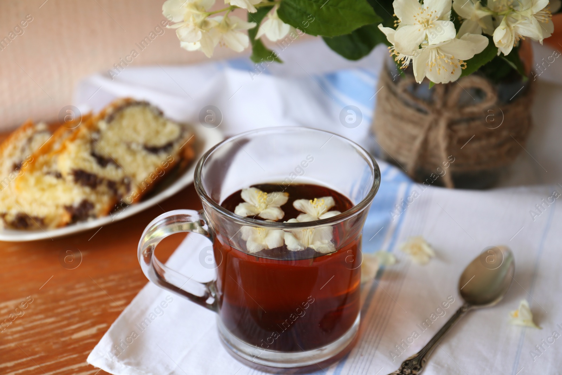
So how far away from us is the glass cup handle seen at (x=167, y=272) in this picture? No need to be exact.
35 cm
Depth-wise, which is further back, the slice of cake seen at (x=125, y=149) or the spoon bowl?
the slice of cake
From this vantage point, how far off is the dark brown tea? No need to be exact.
32 cm
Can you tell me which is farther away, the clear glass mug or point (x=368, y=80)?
point (x=368, y=80)
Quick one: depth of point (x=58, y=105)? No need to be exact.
60 cm
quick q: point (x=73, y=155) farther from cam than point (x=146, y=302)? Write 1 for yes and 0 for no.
1
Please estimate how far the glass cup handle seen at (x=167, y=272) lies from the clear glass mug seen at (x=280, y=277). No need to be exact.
6 cm
